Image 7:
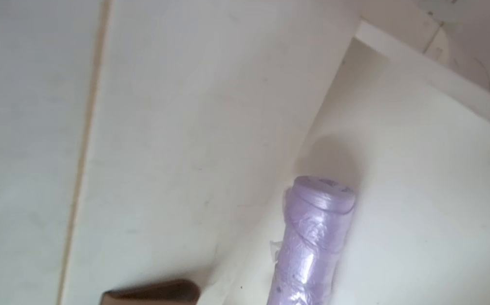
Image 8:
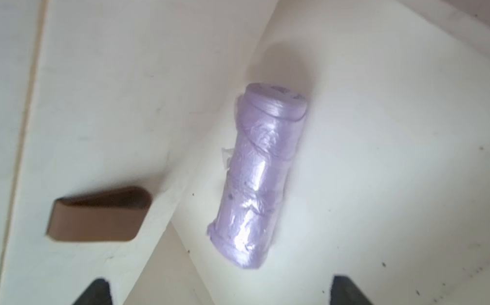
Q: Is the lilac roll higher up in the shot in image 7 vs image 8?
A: No.
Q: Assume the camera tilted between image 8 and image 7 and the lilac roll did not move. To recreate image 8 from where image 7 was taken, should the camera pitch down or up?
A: Down.
